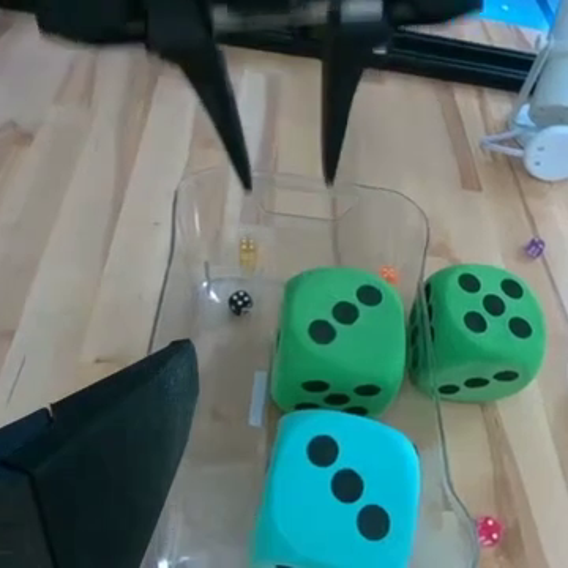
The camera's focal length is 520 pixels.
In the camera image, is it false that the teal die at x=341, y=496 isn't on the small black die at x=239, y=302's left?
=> no
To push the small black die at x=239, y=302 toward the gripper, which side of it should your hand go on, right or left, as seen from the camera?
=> left
